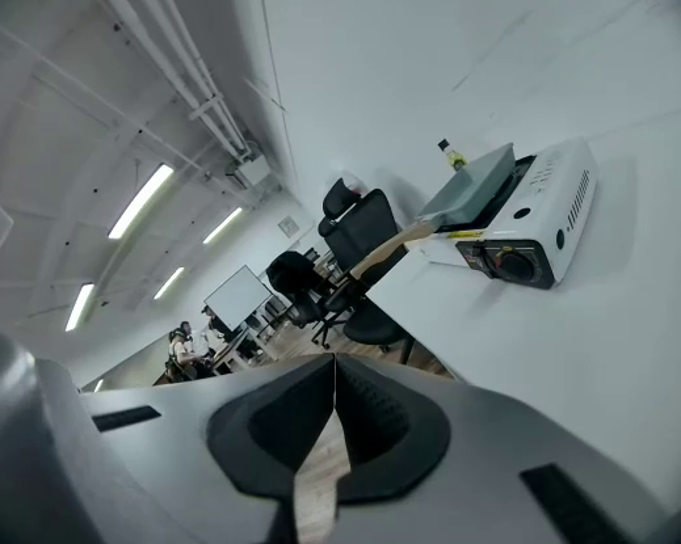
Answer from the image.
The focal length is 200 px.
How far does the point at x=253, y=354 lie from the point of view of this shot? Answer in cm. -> 423.6 cm
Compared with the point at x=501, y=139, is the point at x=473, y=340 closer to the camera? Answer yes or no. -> yes
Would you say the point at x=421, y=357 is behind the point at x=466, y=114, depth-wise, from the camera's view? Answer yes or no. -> yes
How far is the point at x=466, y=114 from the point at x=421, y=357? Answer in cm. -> 133.0 cm
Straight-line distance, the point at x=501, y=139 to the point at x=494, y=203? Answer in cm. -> 40.5 cm
